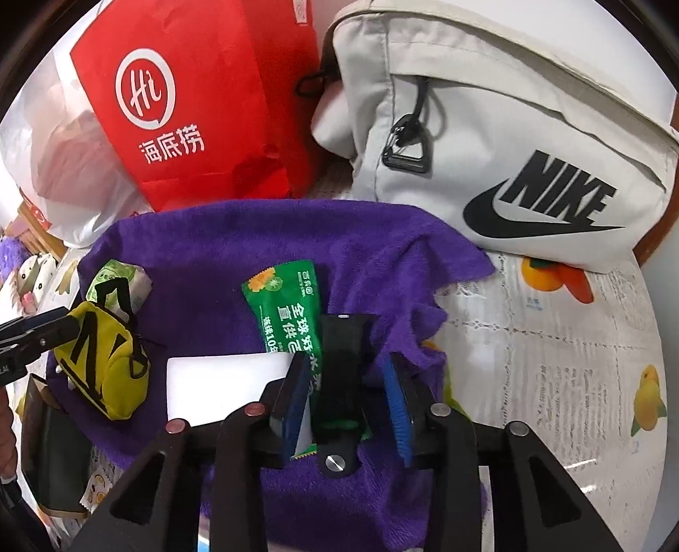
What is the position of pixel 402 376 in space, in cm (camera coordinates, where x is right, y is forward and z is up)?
(2.3, 9.1, -3.7)

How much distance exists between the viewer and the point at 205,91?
5.61 inches

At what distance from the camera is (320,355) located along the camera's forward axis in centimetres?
14.4

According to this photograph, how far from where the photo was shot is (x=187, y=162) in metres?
0.20

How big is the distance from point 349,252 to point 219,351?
0.11 m

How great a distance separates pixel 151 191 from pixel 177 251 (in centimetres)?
11.0

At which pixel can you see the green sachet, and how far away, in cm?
[285, 308], 16.5 cm

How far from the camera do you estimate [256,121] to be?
165mm

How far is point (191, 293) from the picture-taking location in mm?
194

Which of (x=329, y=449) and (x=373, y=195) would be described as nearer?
(x=329, y=449)

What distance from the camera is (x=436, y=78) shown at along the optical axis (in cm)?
11.7

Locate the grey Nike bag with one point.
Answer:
(514,140)

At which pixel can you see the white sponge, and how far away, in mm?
(224, 386), 111 mm

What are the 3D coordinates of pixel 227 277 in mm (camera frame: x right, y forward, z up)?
(-89, 198, 0)

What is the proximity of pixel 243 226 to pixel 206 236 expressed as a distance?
1.65 inches

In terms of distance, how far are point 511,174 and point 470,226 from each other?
1.93 inches

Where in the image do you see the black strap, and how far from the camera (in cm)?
(344,370), 13.5 cm

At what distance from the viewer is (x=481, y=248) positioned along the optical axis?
18.7 cm

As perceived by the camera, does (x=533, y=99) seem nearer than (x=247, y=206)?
Yes

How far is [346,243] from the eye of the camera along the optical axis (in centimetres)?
18.7

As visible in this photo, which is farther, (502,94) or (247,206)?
(247,206)
